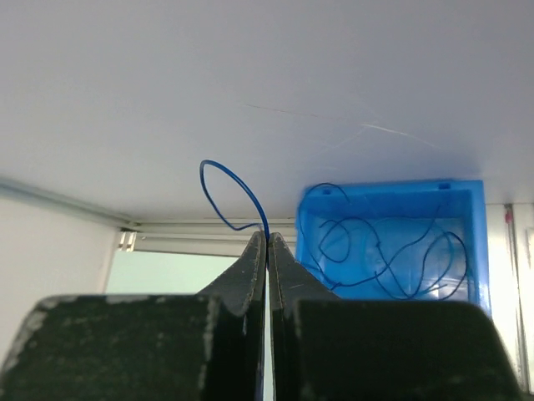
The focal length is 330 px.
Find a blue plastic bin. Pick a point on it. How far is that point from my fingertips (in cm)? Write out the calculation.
Where the fingertips would meet: at (268, 239), depth ~ 14.9 cm
Blue plastic bin: at (340, 248), depth ~ 49.1 cm
Ahead = object depth - fingertip depth = 49.1 - 14.9 = 34.2 cm
Right of the fingertips ~ 10.5 cm
Down from the fingertips ~ 5.2 cm
Total distance = sqrt(ahead**2 + right**2 + down**2) = sqrt(34.2**2 + 10.5**2 + 5.2**2) = 36.2 cm
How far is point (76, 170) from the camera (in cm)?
47.8
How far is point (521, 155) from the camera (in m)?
0.283
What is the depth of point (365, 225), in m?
0.480
